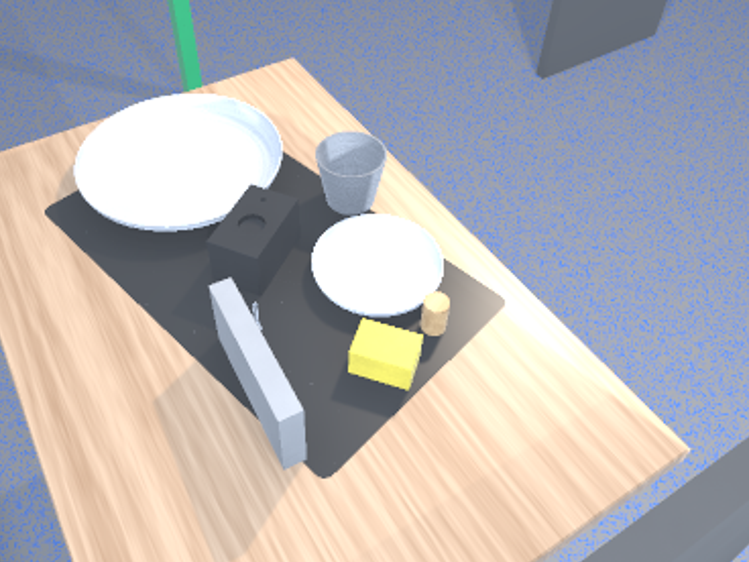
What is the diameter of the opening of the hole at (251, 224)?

approx. 3.2 cm

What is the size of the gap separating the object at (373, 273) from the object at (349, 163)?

approx. 1.9 cm

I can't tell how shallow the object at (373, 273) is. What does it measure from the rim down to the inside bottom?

approx. 1.7 cm

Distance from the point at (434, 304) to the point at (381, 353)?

approx. 8.4 cm

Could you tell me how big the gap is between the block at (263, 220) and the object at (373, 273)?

approx. 3.2 cm

